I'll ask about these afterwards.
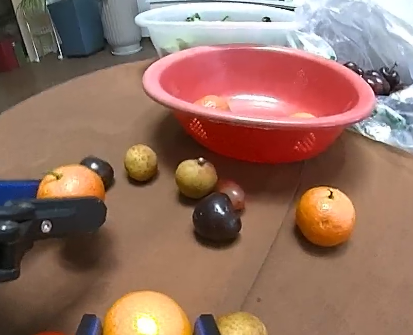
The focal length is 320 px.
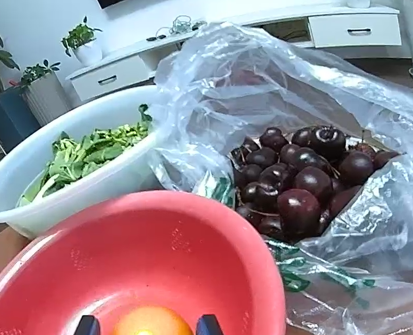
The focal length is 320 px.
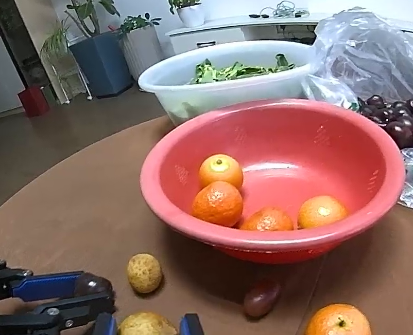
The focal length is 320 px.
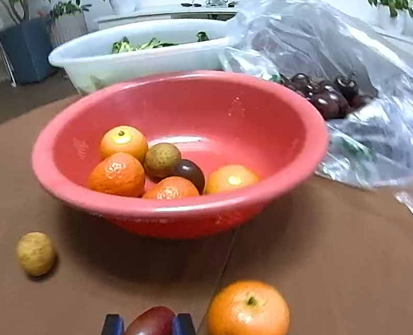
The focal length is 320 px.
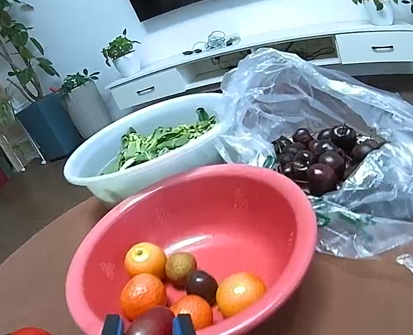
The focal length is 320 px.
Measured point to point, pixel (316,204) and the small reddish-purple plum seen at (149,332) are 0.183 metres apart.
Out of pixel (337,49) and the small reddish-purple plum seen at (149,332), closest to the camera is the small reddish-purple plum seen at (149,332).
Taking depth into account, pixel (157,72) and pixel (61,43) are 0.932 metres apart.
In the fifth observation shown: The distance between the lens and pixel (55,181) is 2.093 metres.
